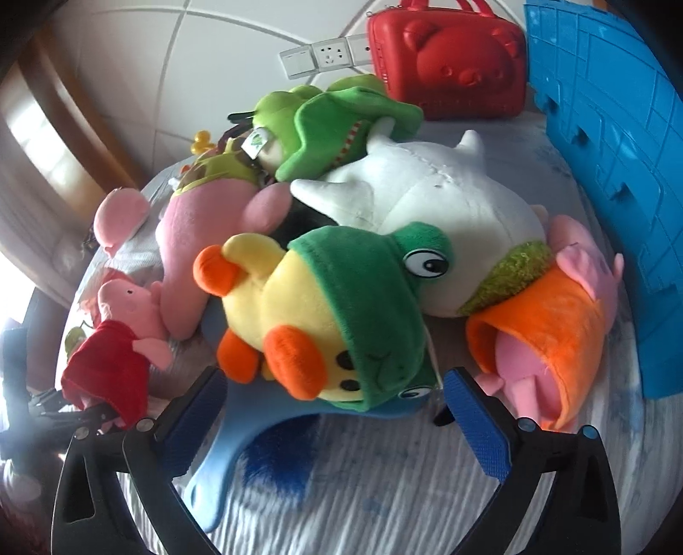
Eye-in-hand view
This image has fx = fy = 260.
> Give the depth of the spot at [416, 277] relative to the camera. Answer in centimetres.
Approximately 13.8 cm.
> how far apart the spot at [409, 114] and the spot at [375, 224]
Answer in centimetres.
Approximately 18.3 cm.
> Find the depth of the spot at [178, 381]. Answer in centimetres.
Approximately 26.7 cm.
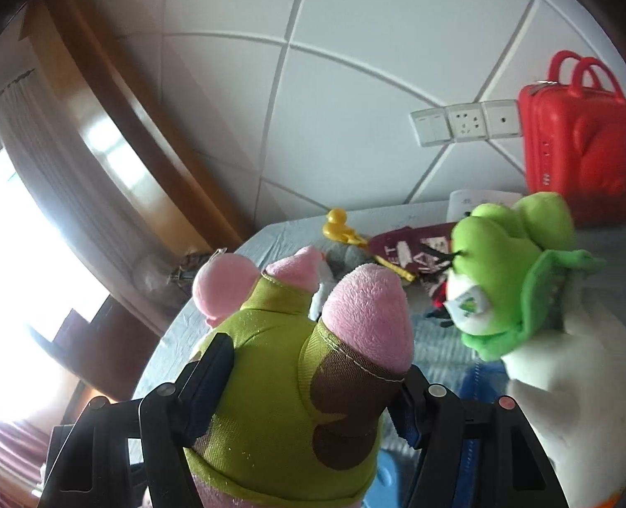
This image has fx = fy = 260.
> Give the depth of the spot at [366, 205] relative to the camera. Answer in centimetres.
Approximately 70.4 cm.
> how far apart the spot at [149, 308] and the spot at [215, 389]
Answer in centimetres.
Approximately 156.8 cm.
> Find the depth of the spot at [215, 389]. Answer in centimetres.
Approximately 8.1 cm.
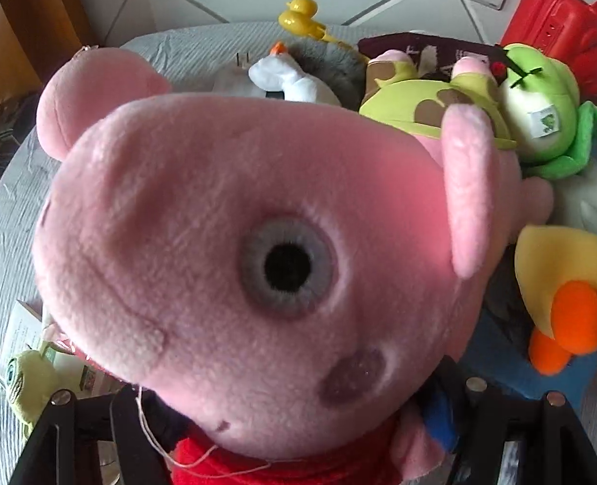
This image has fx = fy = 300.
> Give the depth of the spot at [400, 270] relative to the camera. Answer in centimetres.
Approximately 6.5 cm.
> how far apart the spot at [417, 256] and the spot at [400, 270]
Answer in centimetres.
Approximately 0.6 cm.
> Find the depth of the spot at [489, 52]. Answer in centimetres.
Approximately 21.7 cm.
